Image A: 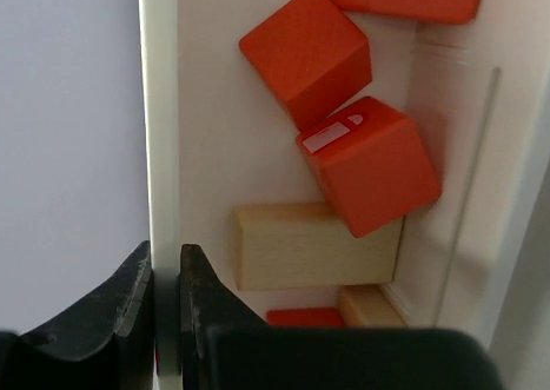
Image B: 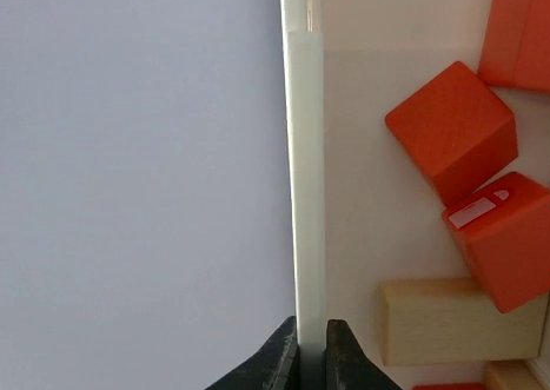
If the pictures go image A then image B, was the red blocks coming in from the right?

no

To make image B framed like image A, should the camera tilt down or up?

down

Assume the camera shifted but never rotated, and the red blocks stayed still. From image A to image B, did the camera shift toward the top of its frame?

yes

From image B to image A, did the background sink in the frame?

no

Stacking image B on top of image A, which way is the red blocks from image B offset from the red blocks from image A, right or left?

right

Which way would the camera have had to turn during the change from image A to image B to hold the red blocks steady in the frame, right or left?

right

